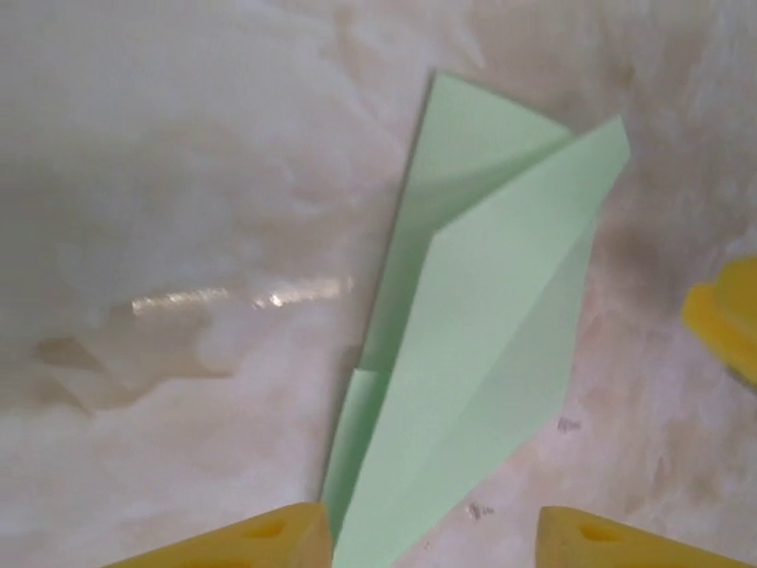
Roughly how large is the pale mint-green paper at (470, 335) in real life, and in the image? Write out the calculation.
Physical size ≈ 16.3 cm
Opposite edges: (413, 543), (533, 113)
Size in pixels = √((533 - 413)² + (543 - 113)²) = 446 px
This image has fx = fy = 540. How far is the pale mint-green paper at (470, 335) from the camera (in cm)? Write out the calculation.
Depth = focal length · physical size / size in pixels = 540 · 16.3 / 446 = 19.7 cm
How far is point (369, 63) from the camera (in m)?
0.165
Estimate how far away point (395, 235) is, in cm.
17.4
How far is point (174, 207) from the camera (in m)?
0.137
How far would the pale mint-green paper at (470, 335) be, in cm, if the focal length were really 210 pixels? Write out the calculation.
Depth = focal length · physical size / size in pixels = 210 · 16.3 / 446 = 7.7 cm
